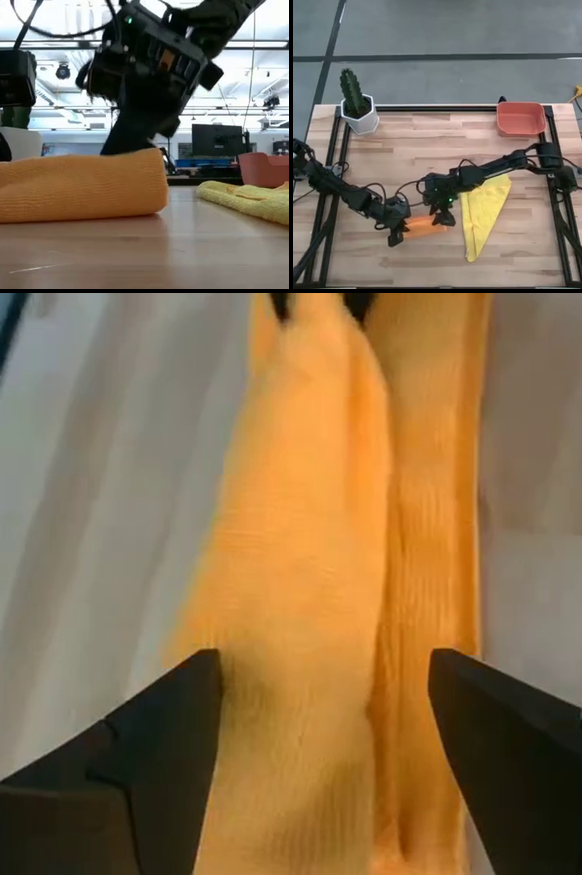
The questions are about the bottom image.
Q1. What's the z-distance of the orange towel at (307, 600) from the camera in inches?
A1. Approx. 4.8 inches

Q2. What's the z-distance of point (340, 660) from the camera in inches?
A2. Approx. 4.8 inches

Q3. What's the z-distance of point (162, 717) from the camera in inches?
A3. Approx. 2.9 inches

